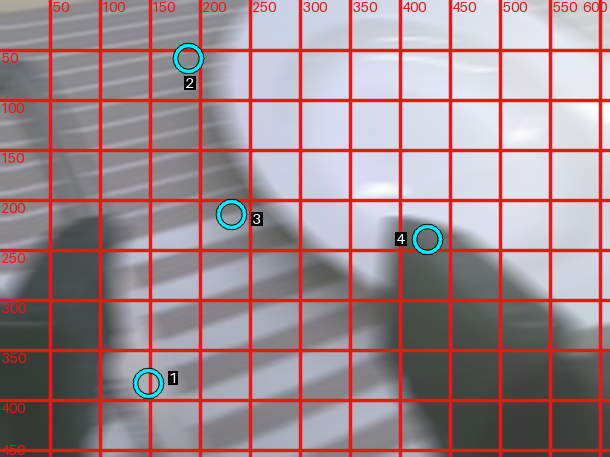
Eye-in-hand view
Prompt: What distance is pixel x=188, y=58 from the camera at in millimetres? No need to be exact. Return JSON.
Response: {"value_mm": 313}

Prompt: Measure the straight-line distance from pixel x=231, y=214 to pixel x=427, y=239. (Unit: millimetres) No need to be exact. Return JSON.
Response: {"value_mm": 177}

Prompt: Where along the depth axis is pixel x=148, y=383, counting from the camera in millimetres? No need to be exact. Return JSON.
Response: {"value_mm": 213}

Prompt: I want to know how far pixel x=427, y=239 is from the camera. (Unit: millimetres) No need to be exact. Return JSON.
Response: {"value_mm": 96}

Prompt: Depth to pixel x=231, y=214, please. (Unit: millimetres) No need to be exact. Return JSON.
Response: {"value_mm": 266}

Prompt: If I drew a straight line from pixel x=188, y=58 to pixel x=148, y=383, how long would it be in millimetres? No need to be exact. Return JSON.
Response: {"value_mm": 173}

